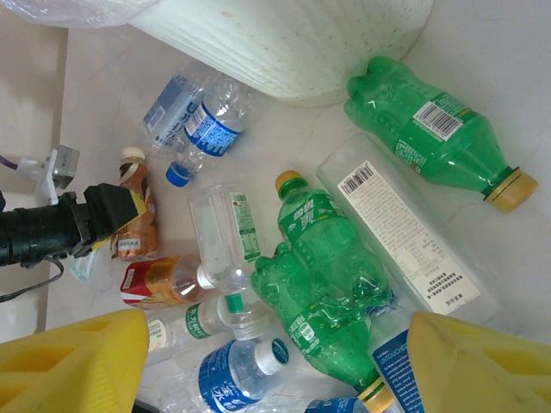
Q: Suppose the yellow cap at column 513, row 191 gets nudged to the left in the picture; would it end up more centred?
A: Yes
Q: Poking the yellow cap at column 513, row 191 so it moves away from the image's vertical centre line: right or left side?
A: Left
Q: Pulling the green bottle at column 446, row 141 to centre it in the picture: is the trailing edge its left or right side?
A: Right
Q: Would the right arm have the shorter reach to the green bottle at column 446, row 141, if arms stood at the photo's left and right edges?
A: Yes
